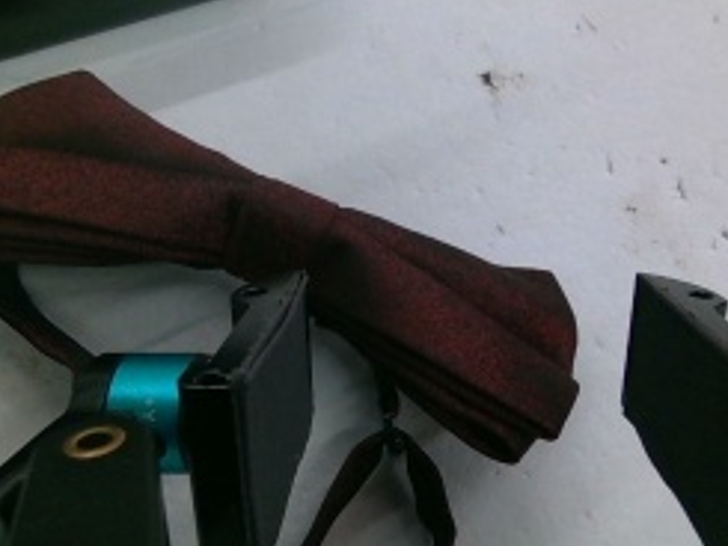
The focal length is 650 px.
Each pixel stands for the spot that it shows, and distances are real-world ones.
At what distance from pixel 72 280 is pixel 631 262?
0.126 meters

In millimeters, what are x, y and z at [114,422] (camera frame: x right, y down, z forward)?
(-26, 16, 70)

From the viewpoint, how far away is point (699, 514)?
7.8 centimetres

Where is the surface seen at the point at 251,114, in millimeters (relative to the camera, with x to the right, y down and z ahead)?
(-26, -37, 154)

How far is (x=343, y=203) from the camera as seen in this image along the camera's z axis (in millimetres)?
149

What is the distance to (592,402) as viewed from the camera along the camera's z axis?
14.0 centimetres

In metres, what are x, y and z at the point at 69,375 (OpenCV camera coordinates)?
(-0.055, 0.019, 0.125)

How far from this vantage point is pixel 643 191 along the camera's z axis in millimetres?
165

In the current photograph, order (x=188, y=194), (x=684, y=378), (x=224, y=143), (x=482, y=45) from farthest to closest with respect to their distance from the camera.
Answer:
1. (x=482, y=45)
2. (x=224, y=143)
3. (x=188, y=194)
4. (x=684, y=378)

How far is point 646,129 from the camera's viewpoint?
0.173 m

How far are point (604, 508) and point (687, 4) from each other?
15.7 cm

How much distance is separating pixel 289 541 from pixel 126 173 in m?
0.073

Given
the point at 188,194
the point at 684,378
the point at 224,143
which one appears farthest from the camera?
the point at 224,143

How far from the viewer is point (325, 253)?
120 millimetres

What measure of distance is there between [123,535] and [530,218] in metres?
0.123

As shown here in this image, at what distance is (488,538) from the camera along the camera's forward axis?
125 millimetres

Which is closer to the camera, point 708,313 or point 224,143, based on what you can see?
point 708,313

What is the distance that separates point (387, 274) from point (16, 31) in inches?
3.84

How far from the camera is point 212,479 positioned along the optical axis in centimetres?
7.2

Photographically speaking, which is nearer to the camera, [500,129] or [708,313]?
[708,313]

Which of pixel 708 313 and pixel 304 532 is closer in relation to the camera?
pixel 708 313

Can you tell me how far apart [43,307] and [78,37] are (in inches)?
2.58

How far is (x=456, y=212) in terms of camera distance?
15.3 centimetres
